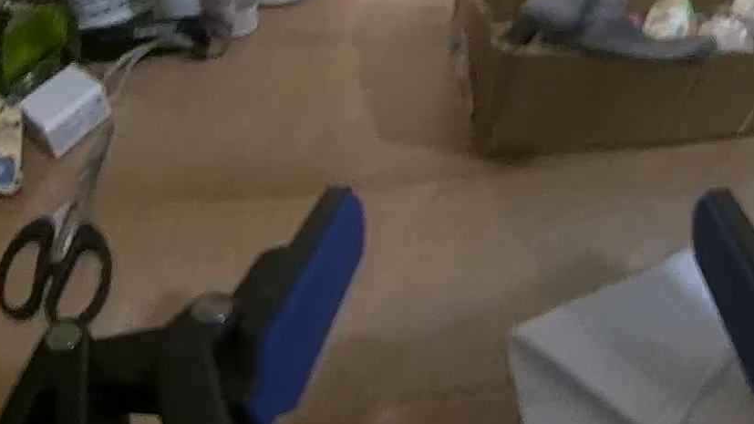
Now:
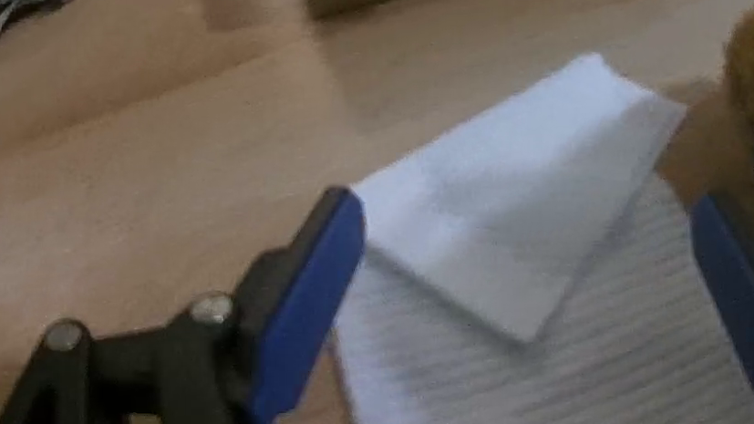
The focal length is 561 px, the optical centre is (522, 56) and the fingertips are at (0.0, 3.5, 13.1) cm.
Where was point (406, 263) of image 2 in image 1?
[579, 379]
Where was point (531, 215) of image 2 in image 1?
[665, 353]
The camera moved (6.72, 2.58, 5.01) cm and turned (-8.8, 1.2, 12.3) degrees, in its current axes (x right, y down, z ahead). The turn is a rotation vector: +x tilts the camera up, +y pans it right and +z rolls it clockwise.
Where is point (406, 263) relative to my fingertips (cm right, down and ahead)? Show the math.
Match in image 1: (579, 379)
Lens distortion: too large to triangulate
Depth ≈ 13.5 cm
Right of the camera ≈ -3.0 cm
Down from the camera ≈ 5.3 cm
Offset = (right, down, depth) − fingertips = (-3.0, 5.3, 13.5) − (0.0, 3.5, 13.1) = (-3.0, 1.8, 0.4) cm
Between the fingers? no
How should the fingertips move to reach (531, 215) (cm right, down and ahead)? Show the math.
Match in image 1: (665, 353)
Lens distortion: too large to triangulate
Depth ≈ 14.8 cm
Right of the camera = (x − centre x) × depth / focal length = (531 − 522) × 14.8 / 561 = 0.2 cm
Down from the camera = (y − centre y) × depth / focal length = (215 − 56) × 14.8 / 561 = 4.2 cm
Offset = (right, down, depth) − fingertips = (0.2, 4.2, 14.8) − (0.0, 3.5, 13.1) = (0.2, 0.7, 1.7) cm
Between the fingers? maybe
